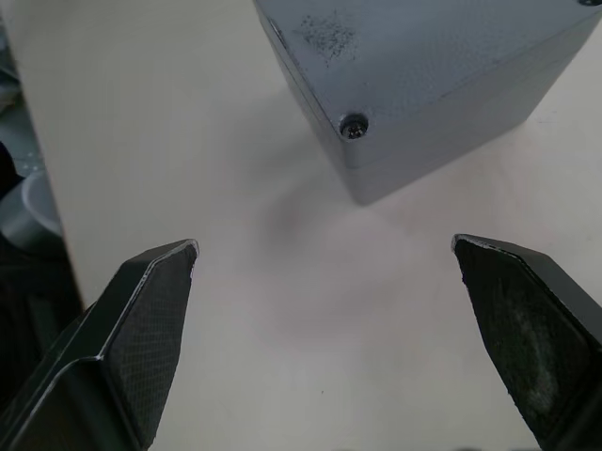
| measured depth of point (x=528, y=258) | 7 cm |
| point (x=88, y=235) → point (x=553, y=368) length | 20 cm |
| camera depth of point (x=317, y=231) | 16 cm |
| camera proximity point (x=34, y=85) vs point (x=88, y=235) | point (x=88, y=235) |
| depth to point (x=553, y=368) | 6 cm |
